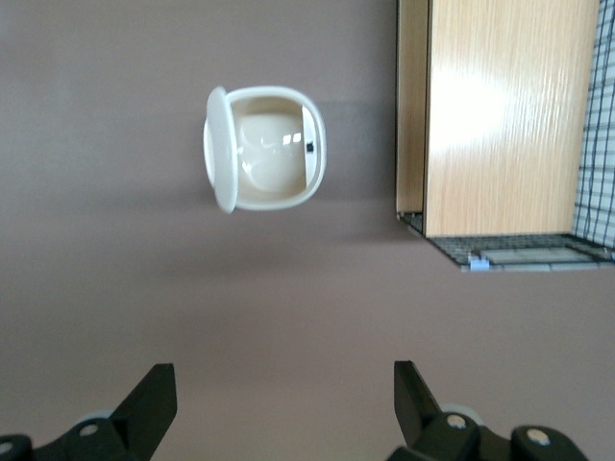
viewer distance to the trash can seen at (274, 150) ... 53 centimeters.
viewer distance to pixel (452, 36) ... 35 centimeters.
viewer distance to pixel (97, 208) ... 56 centimeters.
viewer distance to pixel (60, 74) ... 52 centimeters.
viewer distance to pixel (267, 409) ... 63 centimeters.
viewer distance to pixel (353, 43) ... 51 centimeters.
